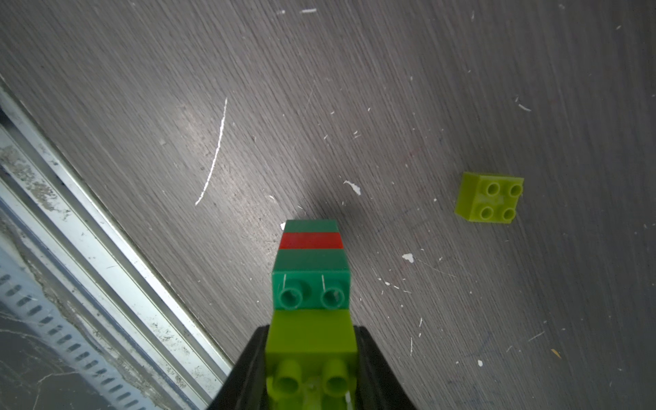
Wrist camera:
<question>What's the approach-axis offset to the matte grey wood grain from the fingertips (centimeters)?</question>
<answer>11.2 centimeters.</answer>
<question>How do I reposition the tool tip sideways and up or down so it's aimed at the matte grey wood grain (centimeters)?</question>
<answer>Left 13.2 centimeters; up 9.3 centimeters.</answer>
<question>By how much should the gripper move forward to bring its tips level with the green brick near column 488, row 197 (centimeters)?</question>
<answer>8.2 centimeters.</answer>
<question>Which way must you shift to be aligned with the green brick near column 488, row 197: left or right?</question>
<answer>Right.</answer>
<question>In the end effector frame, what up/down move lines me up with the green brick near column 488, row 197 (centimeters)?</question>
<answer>Up 2.3 centimeters.</answer>
